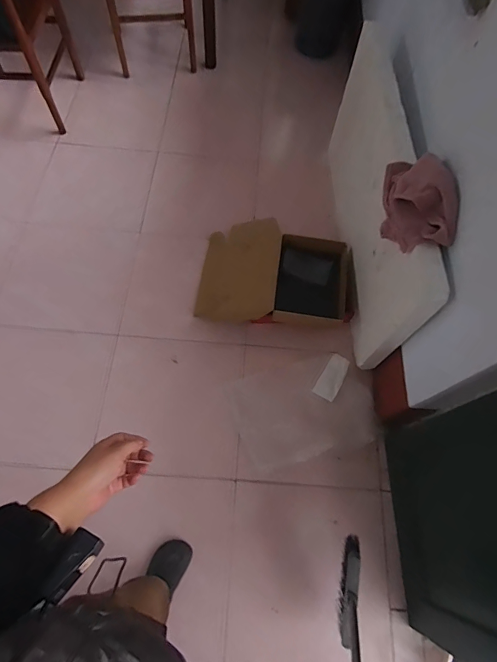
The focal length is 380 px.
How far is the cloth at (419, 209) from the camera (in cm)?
110.1
